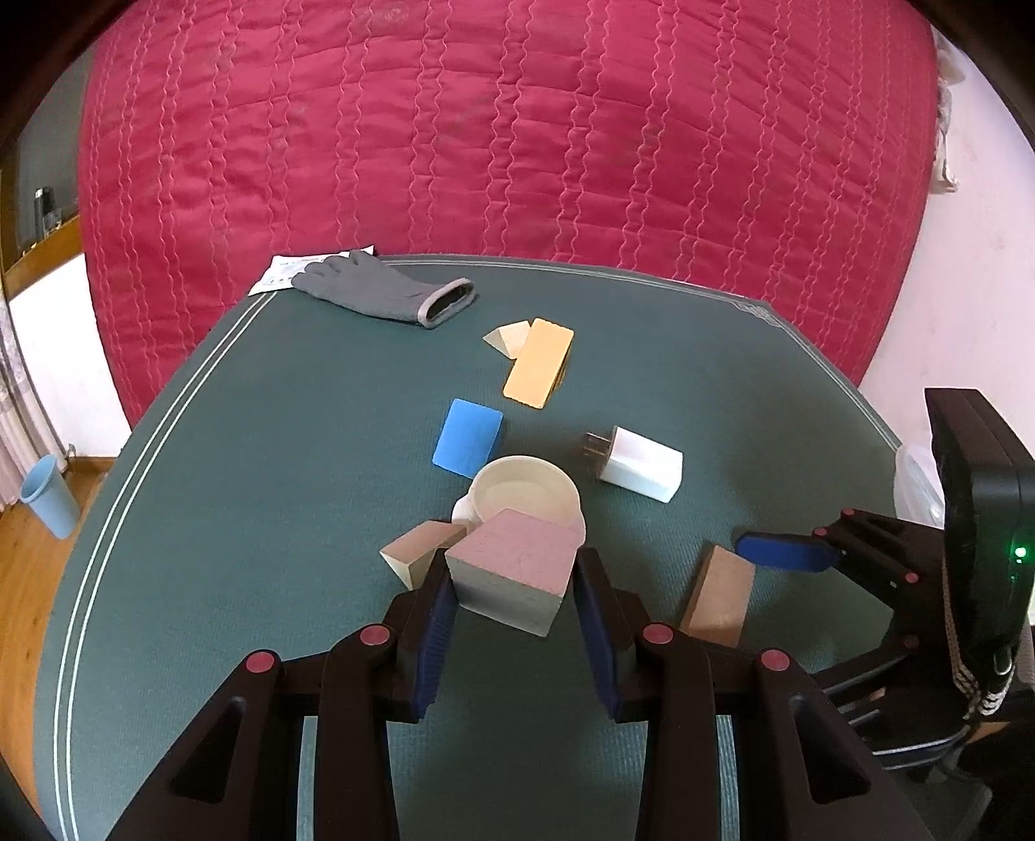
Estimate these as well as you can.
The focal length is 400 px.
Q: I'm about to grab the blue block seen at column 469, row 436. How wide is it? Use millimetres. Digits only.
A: 32
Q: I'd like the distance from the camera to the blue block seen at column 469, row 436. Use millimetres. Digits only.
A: 213
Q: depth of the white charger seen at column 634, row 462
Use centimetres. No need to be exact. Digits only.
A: 21
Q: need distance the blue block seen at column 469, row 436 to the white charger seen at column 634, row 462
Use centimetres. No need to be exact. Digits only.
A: 9
